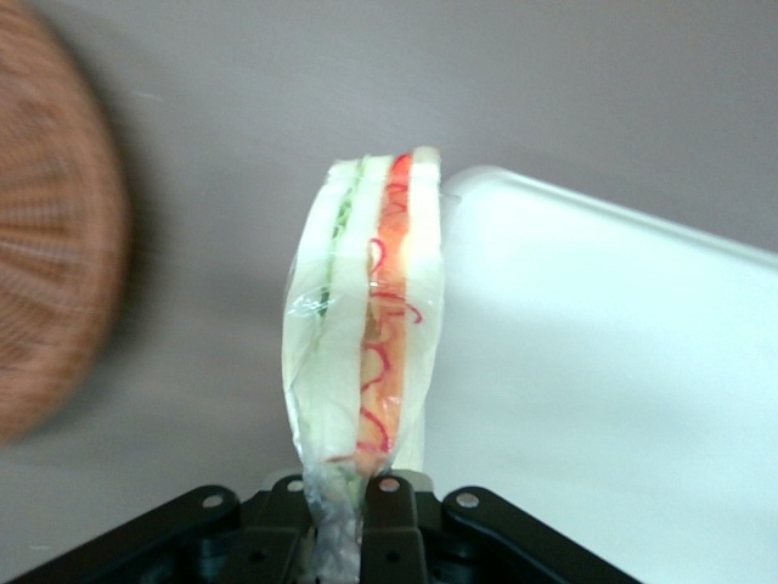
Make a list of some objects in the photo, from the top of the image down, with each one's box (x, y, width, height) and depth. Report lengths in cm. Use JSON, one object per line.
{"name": "brown wicker basket", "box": [0, 0, 129, 444], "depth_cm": 27.6}
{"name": "white plastic tray", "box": [425, 168, 353, 416], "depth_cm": 31.3}

